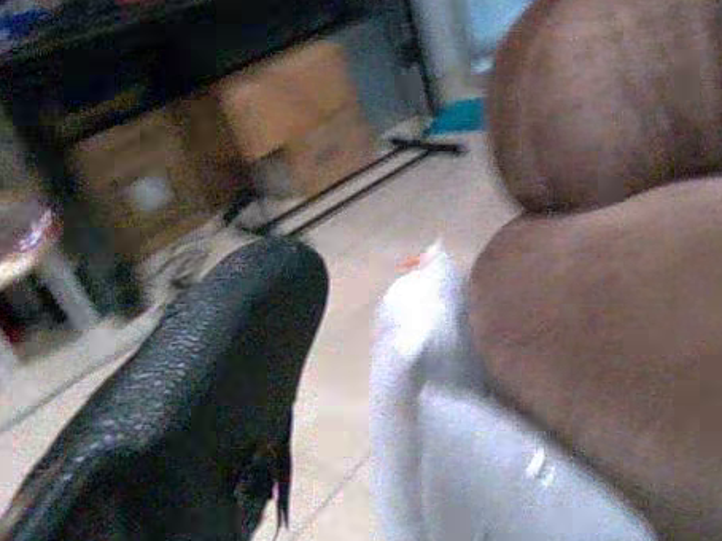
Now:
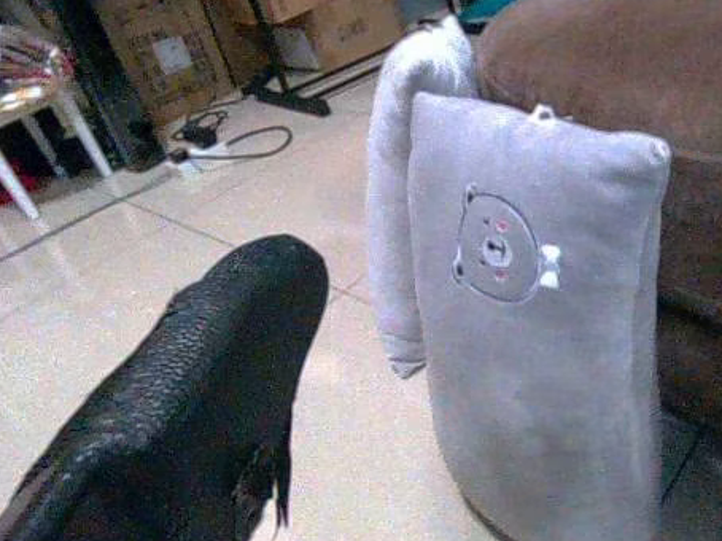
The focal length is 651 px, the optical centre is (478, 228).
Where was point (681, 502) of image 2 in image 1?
out of view
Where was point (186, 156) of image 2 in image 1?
hidden
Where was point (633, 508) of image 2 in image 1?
out of view
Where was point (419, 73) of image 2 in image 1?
[420, 357]
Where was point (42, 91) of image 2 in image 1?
[28, 261]
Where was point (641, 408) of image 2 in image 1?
out of view
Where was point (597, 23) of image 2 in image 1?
[578, 322]
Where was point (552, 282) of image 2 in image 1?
out of view
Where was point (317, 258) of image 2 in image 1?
on the gripper
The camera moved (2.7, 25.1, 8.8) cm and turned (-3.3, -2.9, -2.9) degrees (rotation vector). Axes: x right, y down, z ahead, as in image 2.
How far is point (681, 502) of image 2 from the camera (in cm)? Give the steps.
Same point in image 1: out of view, so can't triangulate
Depth by eye ~ 63.1 cm
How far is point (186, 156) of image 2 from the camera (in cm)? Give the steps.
Same point in image 1: hidden, so can't triangulate
Depth by eye ~ 161.0 cm
